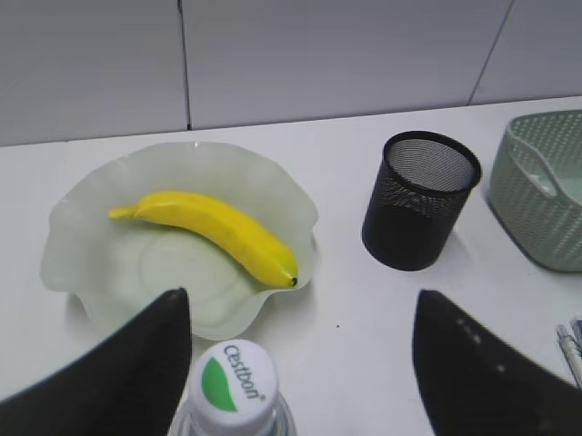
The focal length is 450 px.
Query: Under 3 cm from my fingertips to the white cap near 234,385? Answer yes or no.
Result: No.
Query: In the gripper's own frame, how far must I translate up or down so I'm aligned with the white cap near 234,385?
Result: Down: 3.6 cm.
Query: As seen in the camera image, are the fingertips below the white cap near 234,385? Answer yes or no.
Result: No.
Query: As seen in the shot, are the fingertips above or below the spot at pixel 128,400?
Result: Above.
